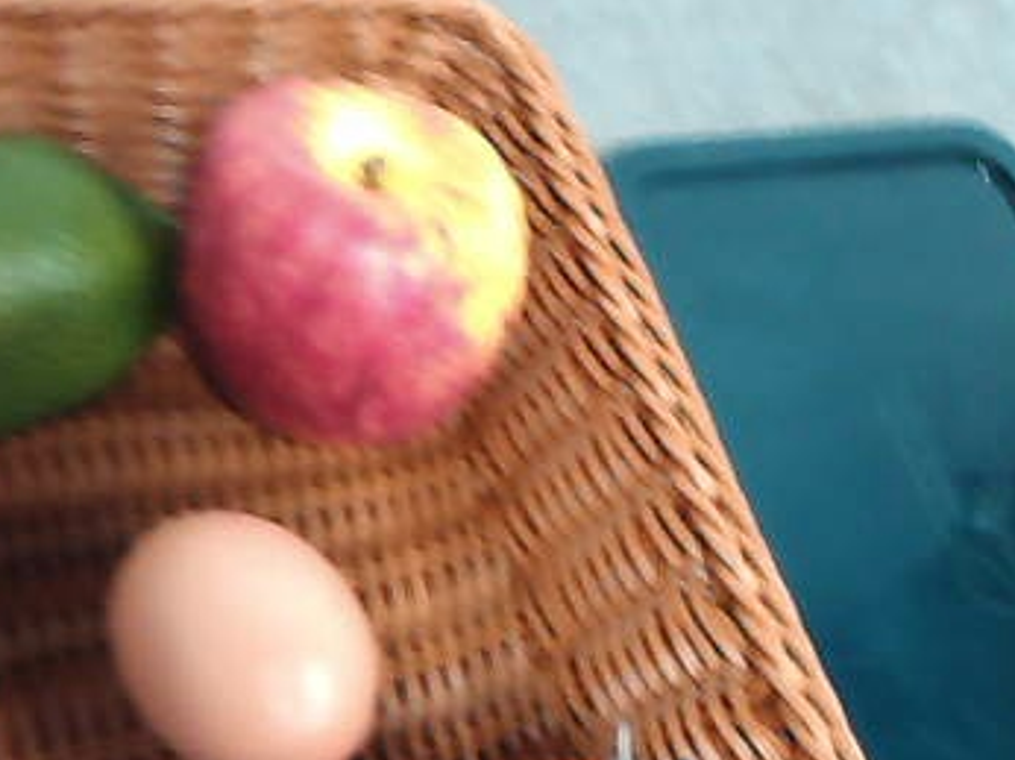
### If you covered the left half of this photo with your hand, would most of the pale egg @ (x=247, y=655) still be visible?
no

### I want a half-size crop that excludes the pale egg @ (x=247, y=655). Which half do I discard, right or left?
left

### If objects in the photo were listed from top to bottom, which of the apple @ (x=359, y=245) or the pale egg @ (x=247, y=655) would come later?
the pale egg

